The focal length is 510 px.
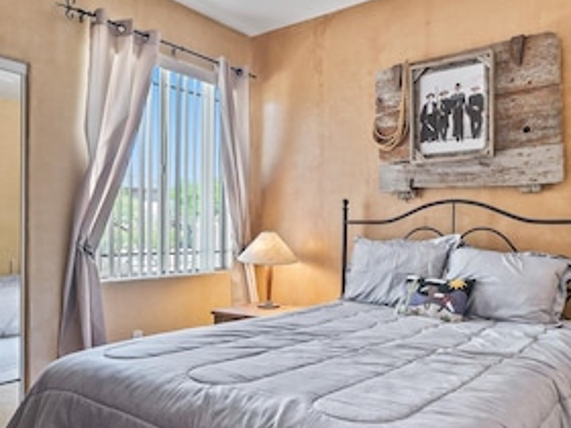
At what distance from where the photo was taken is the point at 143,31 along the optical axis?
367cm

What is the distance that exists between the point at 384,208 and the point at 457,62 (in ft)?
3.56

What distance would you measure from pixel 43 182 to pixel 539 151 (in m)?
2.95

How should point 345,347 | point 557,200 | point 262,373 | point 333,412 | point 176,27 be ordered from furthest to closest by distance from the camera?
point 176,27
point 557,200
point 345,347
point 262,373
point 333,412

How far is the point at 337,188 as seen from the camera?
393 cm

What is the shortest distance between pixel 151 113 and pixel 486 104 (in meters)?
2.31

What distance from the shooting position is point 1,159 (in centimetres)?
300

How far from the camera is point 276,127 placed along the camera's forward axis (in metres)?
4.36

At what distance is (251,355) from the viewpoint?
6.18 ft

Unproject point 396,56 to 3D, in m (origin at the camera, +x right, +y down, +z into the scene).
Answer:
(0.80, -1.11, 3.65)

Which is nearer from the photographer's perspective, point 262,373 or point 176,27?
point 262,373

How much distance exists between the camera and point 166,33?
12.8 ft

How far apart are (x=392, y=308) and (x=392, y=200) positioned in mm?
963

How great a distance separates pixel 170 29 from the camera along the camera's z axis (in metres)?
3.91

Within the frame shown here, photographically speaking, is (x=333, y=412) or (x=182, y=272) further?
(x=182, y=272)

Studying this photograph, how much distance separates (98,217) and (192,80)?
1.42 meters

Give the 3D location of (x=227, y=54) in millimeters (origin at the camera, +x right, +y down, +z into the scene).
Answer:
(-466, -1323, 4377)

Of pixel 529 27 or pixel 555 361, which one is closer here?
pixel 555 361

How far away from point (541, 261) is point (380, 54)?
1.91 meters

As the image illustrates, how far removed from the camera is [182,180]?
4029 millimetres

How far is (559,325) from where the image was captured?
2.45 m

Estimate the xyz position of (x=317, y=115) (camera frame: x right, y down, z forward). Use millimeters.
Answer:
(268, -774, 4097)

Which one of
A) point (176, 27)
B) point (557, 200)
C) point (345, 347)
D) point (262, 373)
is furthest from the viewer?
point (176, 27)
